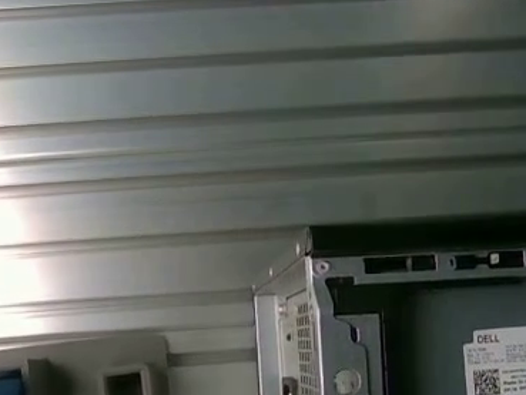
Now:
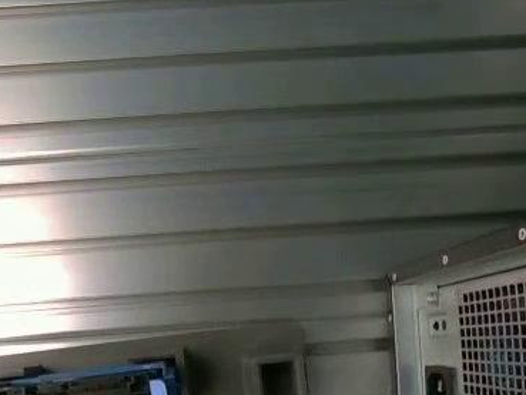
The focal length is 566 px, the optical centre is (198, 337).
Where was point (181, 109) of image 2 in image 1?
[47, 119]
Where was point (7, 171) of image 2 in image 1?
out of view
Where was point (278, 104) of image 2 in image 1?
[144, 114]
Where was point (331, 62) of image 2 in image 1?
[198, 71]
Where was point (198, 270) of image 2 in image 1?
[62, 280]
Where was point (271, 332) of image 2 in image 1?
[133, 343]
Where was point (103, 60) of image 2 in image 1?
out of view
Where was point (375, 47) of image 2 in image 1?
[242, 56]
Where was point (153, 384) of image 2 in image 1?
out of view
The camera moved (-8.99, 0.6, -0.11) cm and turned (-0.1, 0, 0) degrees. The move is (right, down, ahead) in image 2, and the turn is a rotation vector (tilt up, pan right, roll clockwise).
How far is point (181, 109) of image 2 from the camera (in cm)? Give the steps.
In image 1: (47, 119)
Lens distortion: small
Without the rotation = (47, 119) rotated by (0.1, 0, 0) degrees = (47, 118)
Parallax in x = 47 − 181 = -134 px
Pixels from centre = 47 − 198 = -151 px
Depth = (focal length × move right − pixels from centre × move ahead) ÷ parallax = (566 × (-8.99) − (-151) × (-0.11)) ÷ (-134) = (-5088.34 − 16.61) ÷ (-134) = -5104.95 ÷ (-134) = 38.1 cm
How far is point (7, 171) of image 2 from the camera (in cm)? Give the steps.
In image 1: out of view, so can't triangulate
Depth by eye ≈ 37.2 cm
